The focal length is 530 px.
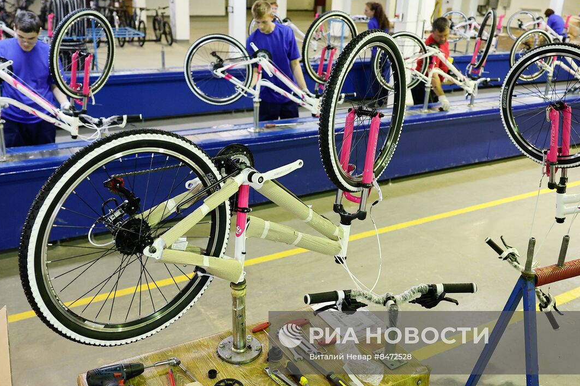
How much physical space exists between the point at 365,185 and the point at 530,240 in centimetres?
67

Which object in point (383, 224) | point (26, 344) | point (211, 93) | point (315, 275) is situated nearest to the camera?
point (26, 344)

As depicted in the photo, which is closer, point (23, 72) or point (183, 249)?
point (183, 249)

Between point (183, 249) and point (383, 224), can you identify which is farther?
point (383, 224)

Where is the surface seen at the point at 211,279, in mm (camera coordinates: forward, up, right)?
(1952, -322, -294)

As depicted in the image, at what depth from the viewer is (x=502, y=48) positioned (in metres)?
14.4

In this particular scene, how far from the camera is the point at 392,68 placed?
2.30 metres

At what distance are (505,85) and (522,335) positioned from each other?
5.11ft

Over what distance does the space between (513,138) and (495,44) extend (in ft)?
30.7

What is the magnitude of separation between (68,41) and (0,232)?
350 cm

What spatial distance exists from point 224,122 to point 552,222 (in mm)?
4291

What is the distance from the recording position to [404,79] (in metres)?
2.35

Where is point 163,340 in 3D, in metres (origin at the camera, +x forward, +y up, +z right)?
(3.07, -0.86, -0.74)

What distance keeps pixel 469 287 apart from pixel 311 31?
4215 millimetres

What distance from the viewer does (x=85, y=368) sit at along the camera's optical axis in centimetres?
280

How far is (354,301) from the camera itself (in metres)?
1.93

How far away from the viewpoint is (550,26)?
9.68 meters

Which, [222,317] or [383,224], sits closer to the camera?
[222,317]

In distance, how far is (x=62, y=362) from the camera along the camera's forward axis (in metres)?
2.84

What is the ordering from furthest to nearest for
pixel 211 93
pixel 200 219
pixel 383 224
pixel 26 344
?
pixel 211 93 > pixel 383 224 > pixel 26 344 > pixel 200 219

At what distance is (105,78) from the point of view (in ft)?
15.1

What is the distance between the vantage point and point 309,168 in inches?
199

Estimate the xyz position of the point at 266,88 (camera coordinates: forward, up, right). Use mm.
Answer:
(5264, 1055, -238)
